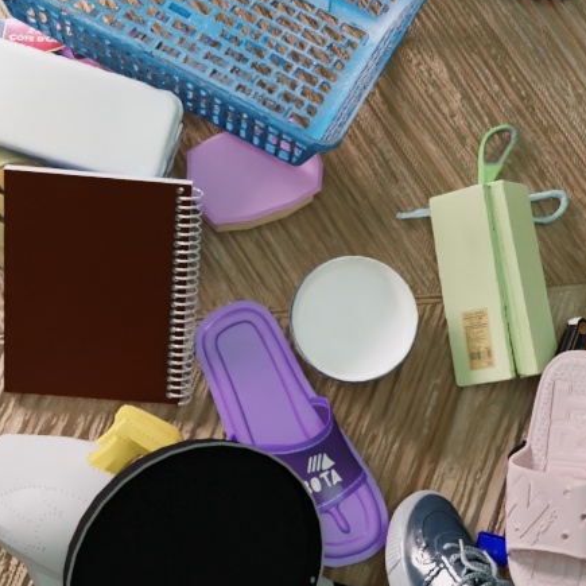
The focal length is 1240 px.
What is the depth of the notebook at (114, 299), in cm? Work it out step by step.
Edges: (102, 174), (102, 399)
Actual span parallel to the image plane ≈ 20.1 cm
Span in the image = 399 - 174 = 225 px
Distance from the camera = focal length × actual span / span in the image = 1240 × 20.1 / 225 = 110.8 cm
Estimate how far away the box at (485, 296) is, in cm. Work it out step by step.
Edges: (475, 185), (506, 381)
Actual span parallel to the image plane ≈ 18.9 cm
Span in the image = √((506 - 475)² + (381 - 185)²) = 198 px
Distance from the camera = focal length × actual span / span in the image = 1240 × 18.9 / 198 = 118.4 cm
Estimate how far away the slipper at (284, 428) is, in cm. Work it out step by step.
Edges: (210, 313), (365, 560)
Actual span parallel to the image plane ≈ 26.3 cm
Span in the image = √((365 - 210)² + (560 - 313)²) = 292 px
Distance from the camera = focal length × actual span / span in the image = 1240 × 26.3 / 292 = 111.7 cm
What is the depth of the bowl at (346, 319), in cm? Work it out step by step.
Edges: (289, 317), (419, 317)
Actual span parallel to the image plane ≈ 12.0 cm
Span in the image = 419 - 289 = 130 px
Distance from the camera = focal length × actual span / span in the image = 1240 × 12.0 / 130 = 114.5 cm
